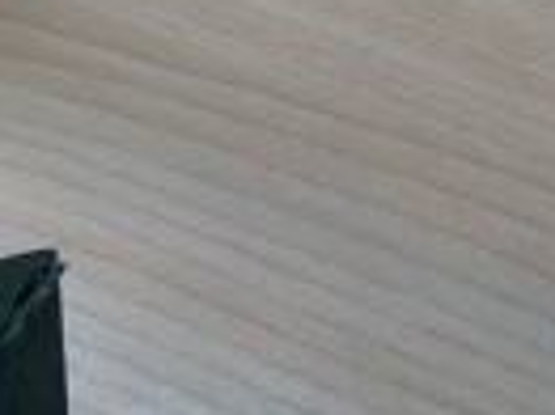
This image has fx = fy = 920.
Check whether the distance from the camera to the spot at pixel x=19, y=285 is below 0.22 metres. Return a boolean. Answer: true
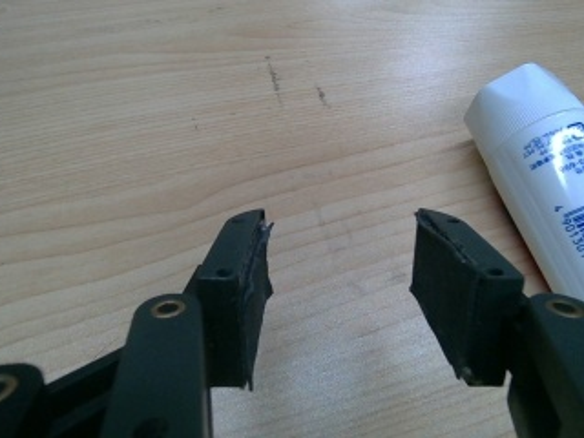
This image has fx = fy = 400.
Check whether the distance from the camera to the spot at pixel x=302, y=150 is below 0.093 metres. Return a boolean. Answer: false
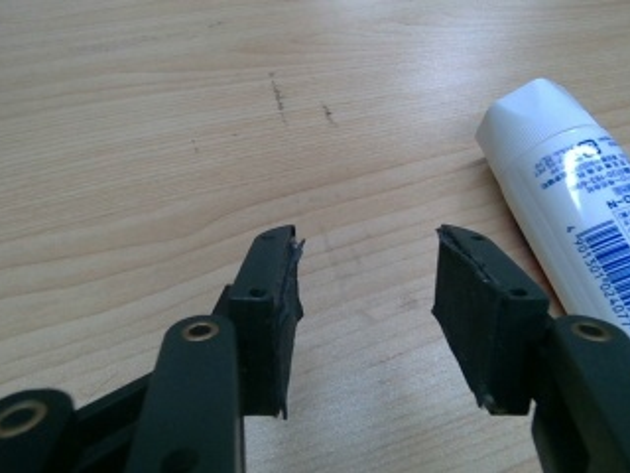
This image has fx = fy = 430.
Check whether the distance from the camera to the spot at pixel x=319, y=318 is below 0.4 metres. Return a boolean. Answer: true
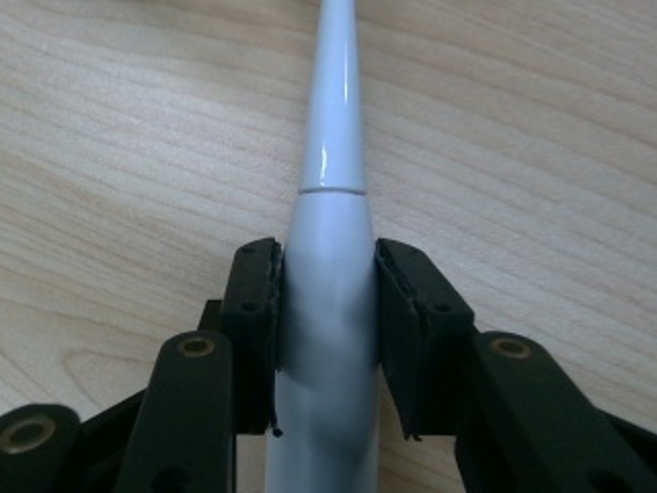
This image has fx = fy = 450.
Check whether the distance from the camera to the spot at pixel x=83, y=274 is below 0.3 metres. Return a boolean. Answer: true
